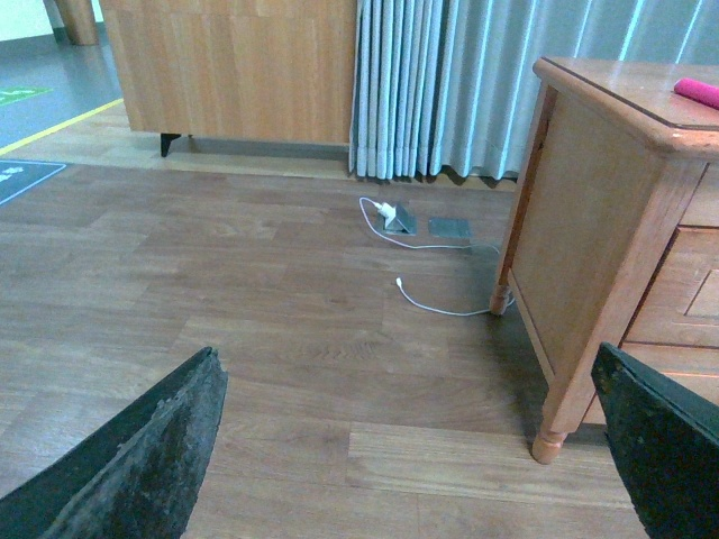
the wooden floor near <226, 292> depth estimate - 3 feet.
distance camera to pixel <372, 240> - 4 feet.
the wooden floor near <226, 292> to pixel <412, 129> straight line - 3 feet.
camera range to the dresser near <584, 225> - 2 feet.
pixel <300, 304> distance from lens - 3 feet.
